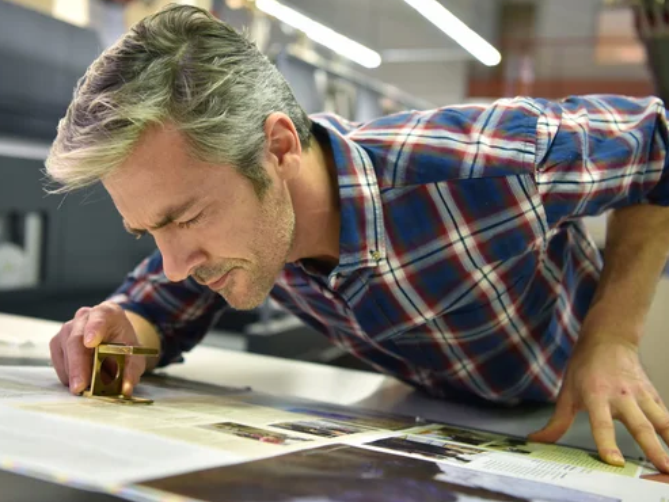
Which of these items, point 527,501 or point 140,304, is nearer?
point 527,501

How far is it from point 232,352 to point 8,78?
1.17 meters

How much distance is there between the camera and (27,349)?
133 centimetres

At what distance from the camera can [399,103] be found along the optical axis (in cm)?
606

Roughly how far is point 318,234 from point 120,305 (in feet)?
1.28

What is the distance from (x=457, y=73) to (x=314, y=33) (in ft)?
21.6

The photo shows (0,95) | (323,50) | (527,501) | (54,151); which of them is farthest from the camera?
(323,50)

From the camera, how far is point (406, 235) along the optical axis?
44.2 inches

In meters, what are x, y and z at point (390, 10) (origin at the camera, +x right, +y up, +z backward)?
(0.68, 2.93, -9.32)

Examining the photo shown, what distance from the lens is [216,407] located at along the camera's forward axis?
0.95 metres

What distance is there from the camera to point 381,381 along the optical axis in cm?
149

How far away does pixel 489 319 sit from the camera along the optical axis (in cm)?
118

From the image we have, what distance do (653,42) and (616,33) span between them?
6.92 m

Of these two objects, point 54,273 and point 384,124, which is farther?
point 54,273

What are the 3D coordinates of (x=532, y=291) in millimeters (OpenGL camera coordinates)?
(321, -65, -1242)

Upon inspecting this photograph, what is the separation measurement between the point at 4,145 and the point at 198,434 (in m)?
1.72

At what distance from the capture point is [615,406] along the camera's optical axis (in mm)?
974

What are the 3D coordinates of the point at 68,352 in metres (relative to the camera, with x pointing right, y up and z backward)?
(-0.37, -0.14, -1.04)

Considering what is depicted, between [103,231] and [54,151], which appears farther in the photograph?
[103,231]

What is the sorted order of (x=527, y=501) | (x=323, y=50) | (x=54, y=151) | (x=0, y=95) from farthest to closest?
(x=323, y=50), (x=0, y=95), (x=54, y=151), (x=527, y=501)

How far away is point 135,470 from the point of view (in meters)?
0.54

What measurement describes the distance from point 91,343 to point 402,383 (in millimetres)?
658

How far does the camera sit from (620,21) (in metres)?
11.2
